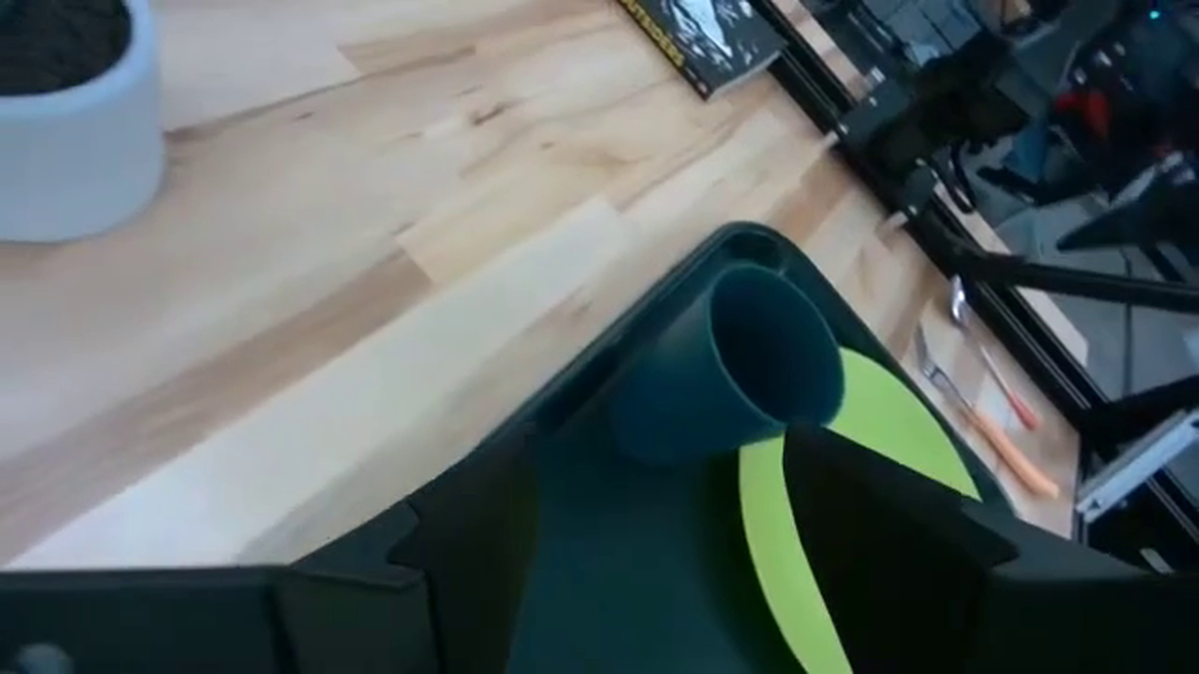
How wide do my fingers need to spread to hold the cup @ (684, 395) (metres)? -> 0.068
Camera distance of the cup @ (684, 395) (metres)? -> 0.270
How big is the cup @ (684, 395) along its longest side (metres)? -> 0.112
